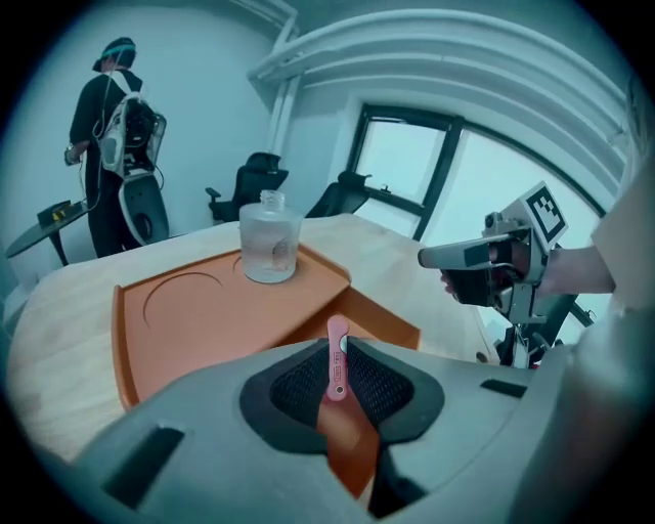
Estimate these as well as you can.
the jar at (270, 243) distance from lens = 5 inches
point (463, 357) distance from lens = 8 inches
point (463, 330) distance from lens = 11 inches
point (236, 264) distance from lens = 7 inches
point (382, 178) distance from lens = 54 inches
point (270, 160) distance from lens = 43 inches
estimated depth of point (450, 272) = 7 inches
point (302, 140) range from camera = 55 inches
